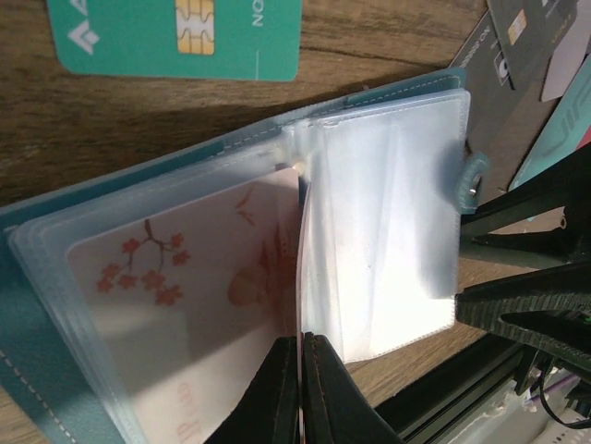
Prompt: Please report the distance between the lens and the spot at pixel (161, 206).
[A] 0.283 meters
[B] 0.515 meters
[C] 0.156 meters
[D] 0.086 meters
Response: D

Prompt: Is it more than 0.078 meters from the camera to the spot at pixel (527, 323)?
[A] No
[B] Yes
Response: B

Prompt: If I'm looking through this camera, how far away is the spot at pixel (74, 355)?
[A] 0.088 meters
[B] 0.039 meters
[C] 0.059 meters
Response: A

Prompt: depth from camera for the spot at pixel (404, 304)
[A] 0.143 meters
[B] 0.088 meters
Response: A

